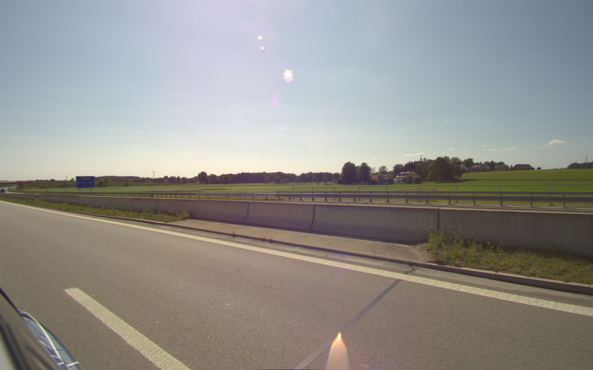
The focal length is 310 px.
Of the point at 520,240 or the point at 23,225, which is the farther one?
the point at 23,225

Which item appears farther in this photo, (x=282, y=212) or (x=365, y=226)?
(x=282, y=212)

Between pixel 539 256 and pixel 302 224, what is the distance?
561 cm

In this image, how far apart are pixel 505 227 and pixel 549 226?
2.18 feet

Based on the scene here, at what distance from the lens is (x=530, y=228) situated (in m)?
5.78

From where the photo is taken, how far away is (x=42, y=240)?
9.26 metres

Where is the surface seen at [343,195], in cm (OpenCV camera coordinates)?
(397, 84, 2358)

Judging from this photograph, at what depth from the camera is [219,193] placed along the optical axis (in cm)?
3472

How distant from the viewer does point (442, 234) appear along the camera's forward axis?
671 centimetres

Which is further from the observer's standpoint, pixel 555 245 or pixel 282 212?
pixel 282 212

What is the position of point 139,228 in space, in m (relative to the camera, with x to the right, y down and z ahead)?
(-5.70, 1.62, 11.53)

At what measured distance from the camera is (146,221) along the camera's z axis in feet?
43.7

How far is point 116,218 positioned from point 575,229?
57.0 ft

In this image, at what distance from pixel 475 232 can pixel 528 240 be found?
86cm

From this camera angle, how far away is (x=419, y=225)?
713cm

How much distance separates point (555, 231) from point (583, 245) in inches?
16.3

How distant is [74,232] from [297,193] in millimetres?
18138

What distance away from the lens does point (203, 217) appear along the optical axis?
12.8m

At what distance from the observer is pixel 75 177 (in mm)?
70719

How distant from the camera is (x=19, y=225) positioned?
13702 millimetres

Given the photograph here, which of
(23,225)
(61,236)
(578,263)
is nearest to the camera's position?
(578,263)

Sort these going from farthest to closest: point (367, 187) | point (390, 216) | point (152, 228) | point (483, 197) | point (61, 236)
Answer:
point (367, 187), point (483, 197), point (152, 228), point (61, 236), point (390, 216)

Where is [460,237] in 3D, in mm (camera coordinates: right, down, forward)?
(3524, 1091, 6451)
